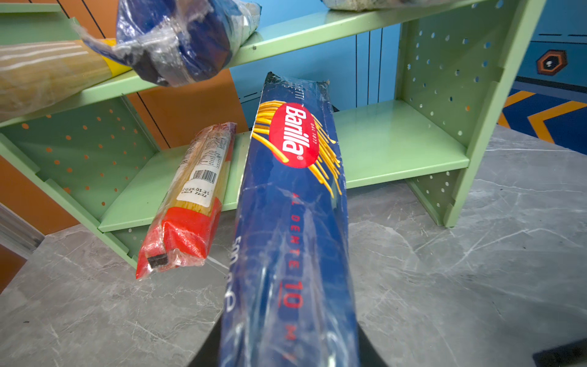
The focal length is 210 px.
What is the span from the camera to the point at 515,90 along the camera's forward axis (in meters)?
0.48

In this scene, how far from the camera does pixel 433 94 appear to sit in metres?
0.29

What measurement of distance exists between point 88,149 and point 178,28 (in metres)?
0.31

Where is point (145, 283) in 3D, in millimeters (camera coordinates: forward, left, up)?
(354, 242, -168)

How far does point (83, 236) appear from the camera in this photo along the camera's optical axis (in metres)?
0.49

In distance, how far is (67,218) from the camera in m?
0.55

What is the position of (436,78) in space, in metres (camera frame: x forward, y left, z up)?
(0.280, -0.205, 0.129)

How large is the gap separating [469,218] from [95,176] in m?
0.57

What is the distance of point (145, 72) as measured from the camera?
0.375ft

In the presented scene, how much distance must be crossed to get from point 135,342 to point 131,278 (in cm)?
11.8

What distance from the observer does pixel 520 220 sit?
29.9 centimetres

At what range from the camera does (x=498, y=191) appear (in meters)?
0.34

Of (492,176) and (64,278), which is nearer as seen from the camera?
(492,176)

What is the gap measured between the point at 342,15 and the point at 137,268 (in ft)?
0.94

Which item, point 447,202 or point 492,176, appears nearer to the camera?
point 447,202

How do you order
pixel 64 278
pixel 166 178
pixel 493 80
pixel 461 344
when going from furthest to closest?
1. pixel 64 278
2. pixel 166 178
3. pixel 461 344
4. pixel 493 80

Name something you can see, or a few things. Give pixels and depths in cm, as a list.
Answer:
- overhanging red-ended pack (193, 203): 22.1 cm
- Barilla pack (295, 196): 9.3 cm
- shelf (396, 143): 28.5 cm

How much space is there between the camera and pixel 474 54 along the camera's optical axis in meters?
0.21
